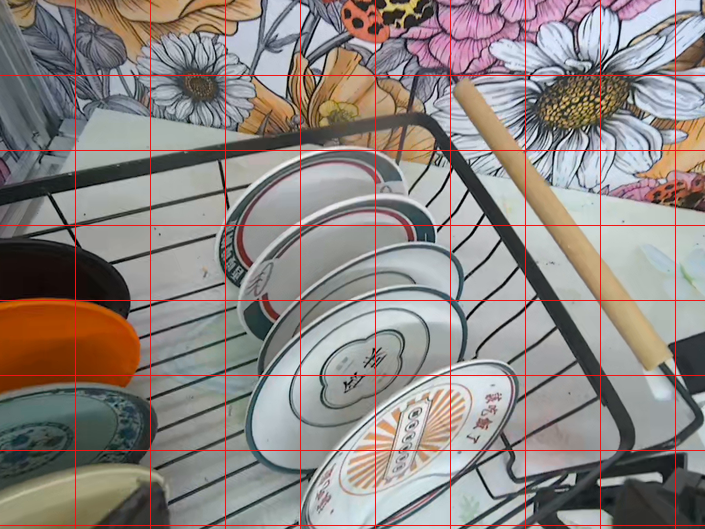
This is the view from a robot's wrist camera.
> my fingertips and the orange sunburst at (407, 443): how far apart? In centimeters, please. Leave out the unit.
23.0
